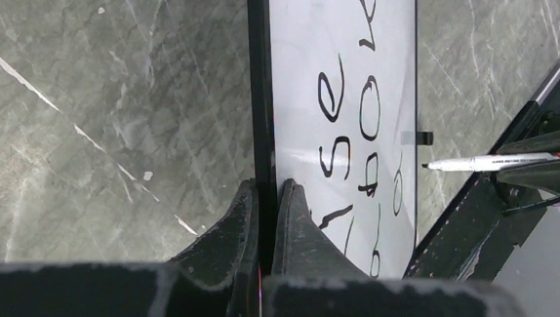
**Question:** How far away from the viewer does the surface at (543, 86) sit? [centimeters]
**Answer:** 50.4 centimeters.

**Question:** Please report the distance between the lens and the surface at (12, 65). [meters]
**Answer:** 0.275 meters.

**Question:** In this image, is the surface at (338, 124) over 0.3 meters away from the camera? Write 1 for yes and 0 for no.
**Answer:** 0

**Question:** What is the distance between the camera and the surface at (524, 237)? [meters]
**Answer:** 0.516 meters.

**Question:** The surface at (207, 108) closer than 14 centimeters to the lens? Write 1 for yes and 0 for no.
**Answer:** 0

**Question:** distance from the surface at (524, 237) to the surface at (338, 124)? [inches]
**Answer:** 17.6 inches.

